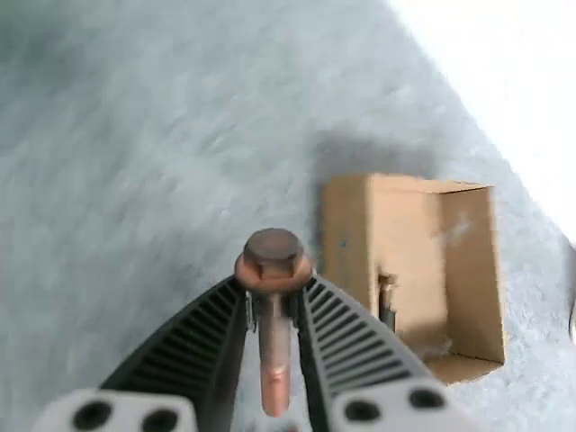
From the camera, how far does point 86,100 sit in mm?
223

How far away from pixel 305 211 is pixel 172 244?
4.02 inches

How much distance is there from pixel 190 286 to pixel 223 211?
5.2 centimetres

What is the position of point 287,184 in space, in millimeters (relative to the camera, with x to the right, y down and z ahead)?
(-1, -22, 294)

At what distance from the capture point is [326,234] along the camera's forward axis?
1.015 ft

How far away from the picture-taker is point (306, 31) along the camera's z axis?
0.31 m

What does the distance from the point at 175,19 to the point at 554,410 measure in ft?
1.81

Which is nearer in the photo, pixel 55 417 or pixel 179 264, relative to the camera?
pixel 55 417

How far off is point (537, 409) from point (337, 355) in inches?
18.77

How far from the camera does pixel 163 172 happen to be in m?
0.24

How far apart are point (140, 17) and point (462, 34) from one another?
0.966 feet

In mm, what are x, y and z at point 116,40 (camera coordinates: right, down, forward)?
(-98, -100, 233)

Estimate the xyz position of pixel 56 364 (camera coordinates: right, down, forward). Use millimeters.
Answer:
(-117, 75, 206)

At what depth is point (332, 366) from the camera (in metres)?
0.09

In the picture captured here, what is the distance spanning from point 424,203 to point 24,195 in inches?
12.12

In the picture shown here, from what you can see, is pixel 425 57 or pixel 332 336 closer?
pixel 332 336

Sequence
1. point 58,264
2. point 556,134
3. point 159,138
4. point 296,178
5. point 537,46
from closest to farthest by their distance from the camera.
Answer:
point 58,264
point 159,138
point 296,178
point 537,46
point 556,134

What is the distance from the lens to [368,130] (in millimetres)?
344

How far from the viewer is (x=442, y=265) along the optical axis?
0.38 meters

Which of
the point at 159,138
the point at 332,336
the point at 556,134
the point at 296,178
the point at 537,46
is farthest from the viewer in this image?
the point at 556,134

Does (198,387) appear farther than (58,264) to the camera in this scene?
No

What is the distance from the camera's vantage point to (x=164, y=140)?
0.24 meters

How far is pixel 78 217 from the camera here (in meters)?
0.22
